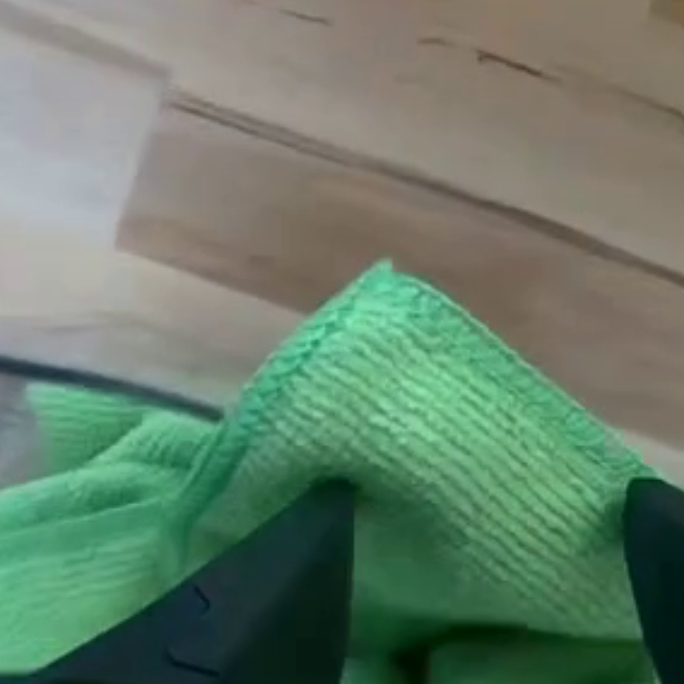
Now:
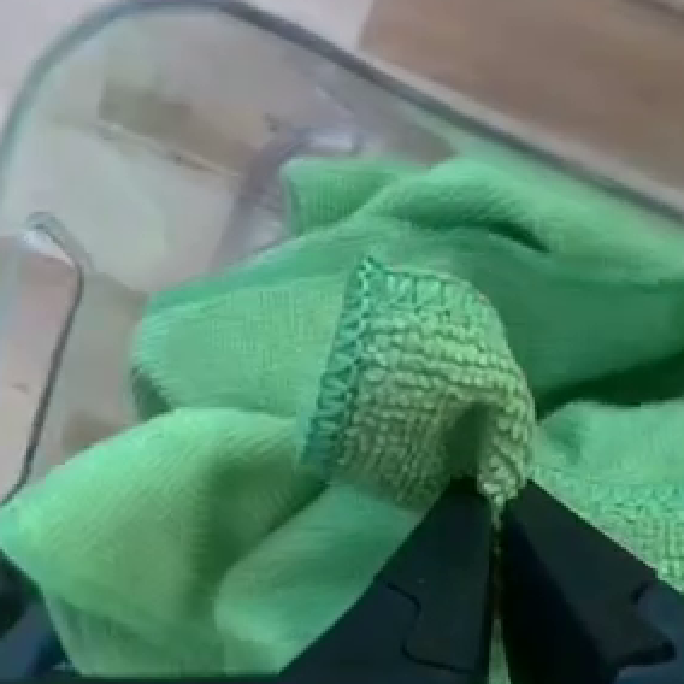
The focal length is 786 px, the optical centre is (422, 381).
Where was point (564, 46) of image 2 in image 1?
[351, 238]
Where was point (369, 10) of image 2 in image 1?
[127, 205]
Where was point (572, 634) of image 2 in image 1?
on the gripper
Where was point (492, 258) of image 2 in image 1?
hidden
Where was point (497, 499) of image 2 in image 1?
on the gripper
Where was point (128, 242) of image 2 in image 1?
out of view
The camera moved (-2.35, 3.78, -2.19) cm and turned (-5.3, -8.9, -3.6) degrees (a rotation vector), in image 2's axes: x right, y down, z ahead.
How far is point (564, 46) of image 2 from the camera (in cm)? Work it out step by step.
In image 1: (351, 238)
Lens distortion: small
With the camera's turn undone = (351, 238) rotated by (5.3, 8.9, 3.6) degrees = (485, 161)
Disparity in y = 161 - 46 = 115 px
Pixels from centre = 161 - 381 = -220 px
Depth = (focal length * move down - pixels from centre * move ahead) / disparity = (786 * 3.78 - (-220) * (-2.19)) / 115 = (2971.08 - 481.8) / 115 = 2489.28 / 115 = 21.6 cm
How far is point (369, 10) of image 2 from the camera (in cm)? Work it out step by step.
In image 1: (127, 205)
Lens distortion: small
With the camera's turn undone = (127, 205) rotated by (5.3, 8.9, 3.6) degrees = (267, 122)
Disparity in y = 122 - 10 = 112 px
Pixels from centre = 122 - 381 = -259 px
Depth = (focal length * move down - pixels from centre * move ahead) / disparity = (786 * 3.78 - (-259) * (-2.19)) / 112 = (2971.08 - 567.21) / 112 = 2403.87 / 112 = 21.5 cm
